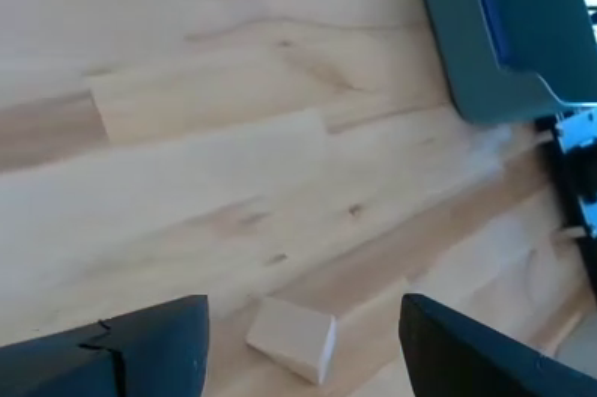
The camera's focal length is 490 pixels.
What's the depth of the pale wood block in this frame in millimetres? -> 256
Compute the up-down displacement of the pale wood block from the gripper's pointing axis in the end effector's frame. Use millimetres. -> down: 84
